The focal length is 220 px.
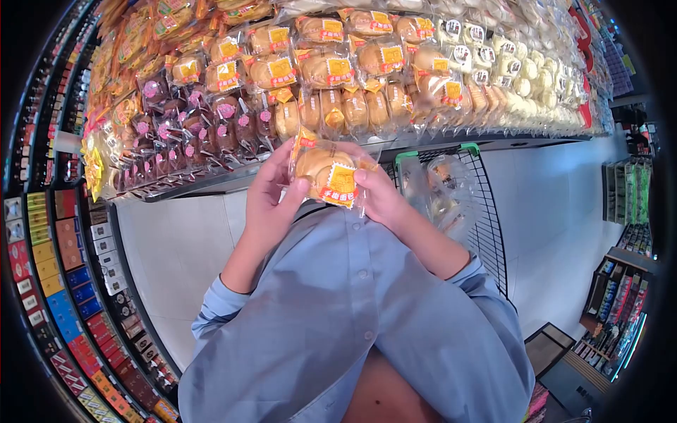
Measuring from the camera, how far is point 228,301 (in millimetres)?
300

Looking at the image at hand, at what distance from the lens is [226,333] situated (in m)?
0.212

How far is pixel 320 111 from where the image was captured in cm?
39.9

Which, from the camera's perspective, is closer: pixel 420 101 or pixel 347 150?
pixel 347 150

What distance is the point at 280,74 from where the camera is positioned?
331mm

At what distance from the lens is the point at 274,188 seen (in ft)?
0.915

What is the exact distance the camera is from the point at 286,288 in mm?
260

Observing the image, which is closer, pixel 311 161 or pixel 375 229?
pixel 311 161

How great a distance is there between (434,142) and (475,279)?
0.523 meters

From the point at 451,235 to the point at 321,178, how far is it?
2.532 ft

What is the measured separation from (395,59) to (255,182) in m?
0.320

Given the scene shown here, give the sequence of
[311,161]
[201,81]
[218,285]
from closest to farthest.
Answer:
[311,161] < [218,285] < [201,81]

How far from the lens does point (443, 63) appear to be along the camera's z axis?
319 mm

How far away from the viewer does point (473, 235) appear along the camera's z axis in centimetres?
82.0

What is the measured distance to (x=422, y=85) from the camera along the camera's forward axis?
1.086 feet

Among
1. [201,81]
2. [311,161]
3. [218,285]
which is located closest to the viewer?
[311,161]

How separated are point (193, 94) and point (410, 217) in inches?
20.63

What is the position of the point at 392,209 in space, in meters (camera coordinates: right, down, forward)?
(0.084, 0.003, 0.318)

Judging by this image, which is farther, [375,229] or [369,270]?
[375,229]

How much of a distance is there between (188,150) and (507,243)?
2.464m

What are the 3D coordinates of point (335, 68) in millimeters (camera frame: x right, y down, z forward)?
(0, -241, 323)

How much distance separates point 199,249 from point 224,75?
168.0 cm

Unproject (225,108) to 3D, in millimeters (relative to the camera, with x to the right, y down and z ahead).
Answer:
(-234, -209, 383)
